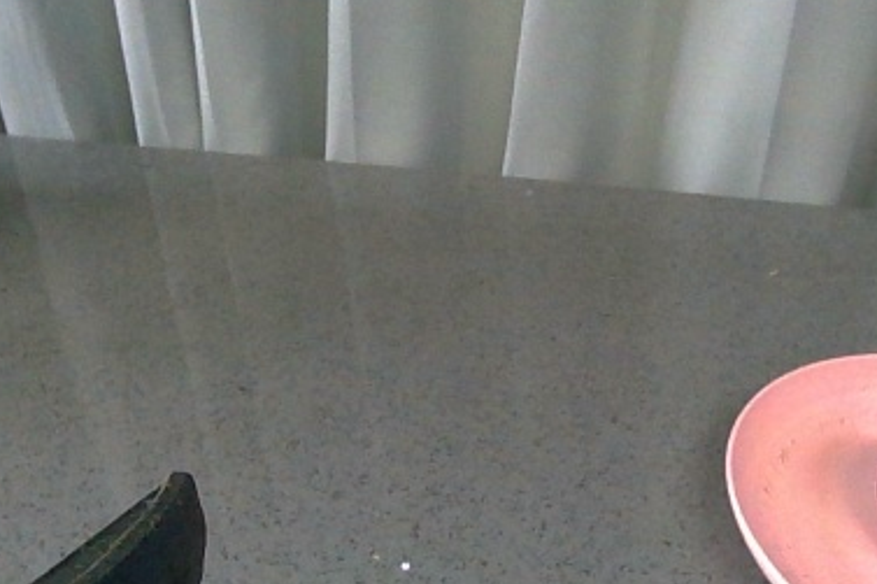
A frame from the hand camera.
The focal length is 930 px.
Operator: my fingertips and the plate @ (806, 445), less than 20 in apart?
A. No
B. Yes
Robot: B. Yes
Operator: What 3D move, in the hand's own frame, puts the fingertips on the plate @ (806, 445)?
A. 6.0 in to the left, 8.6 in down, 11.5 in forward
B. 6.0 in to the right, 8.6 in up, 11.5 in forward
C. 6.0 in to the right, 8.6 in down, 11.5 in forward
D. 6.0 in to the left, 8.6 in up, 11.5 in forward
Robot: C. 6.0 in to the right, 8.6 in down, 11.5 in forward
